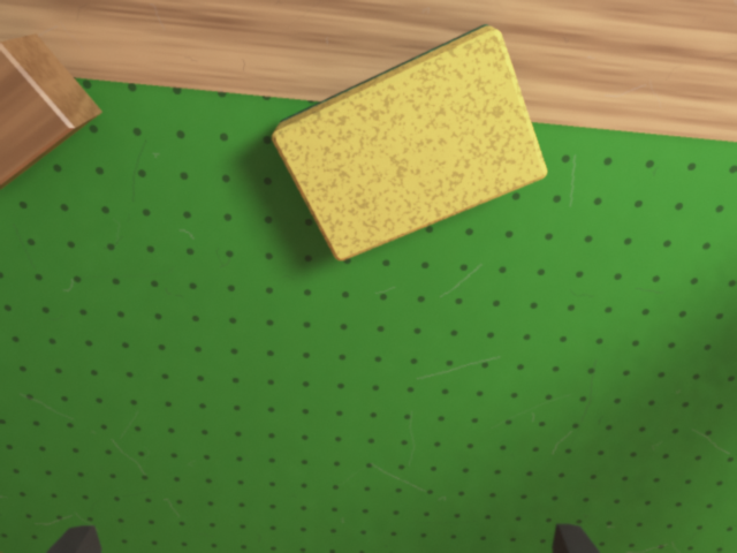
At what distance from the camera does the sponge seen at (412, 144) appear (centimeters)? 26.1 centimeters
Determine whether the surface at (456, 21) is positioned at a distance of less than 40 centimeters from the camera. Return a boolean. true
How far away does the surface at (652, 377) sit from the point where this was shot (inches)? 13.7 inches
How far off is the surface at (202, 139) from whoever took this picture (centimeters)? 28.7 centimeters
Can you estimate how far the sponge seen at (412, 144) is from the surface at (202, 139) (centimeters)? 10.0 centimeters
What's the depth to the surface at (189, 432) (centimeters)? 37.0 centimeters
